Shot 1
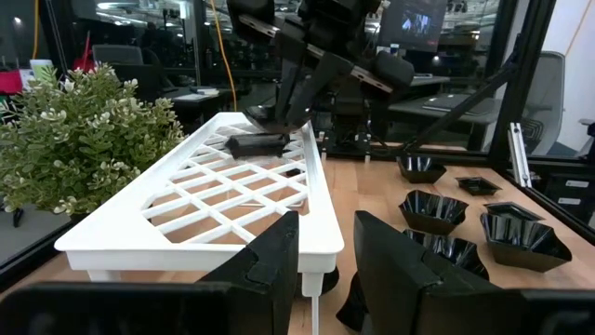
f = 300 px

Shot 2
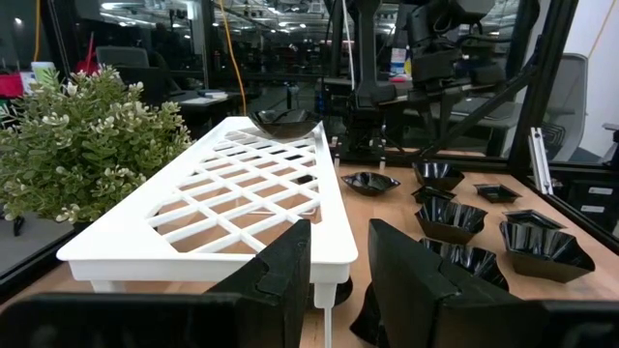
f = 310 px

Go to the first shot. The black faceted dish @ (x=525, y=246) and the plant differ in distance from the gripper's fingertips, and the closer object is the plant.
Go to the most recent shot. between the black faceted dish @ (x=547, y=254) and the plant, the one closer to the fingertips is the plant.
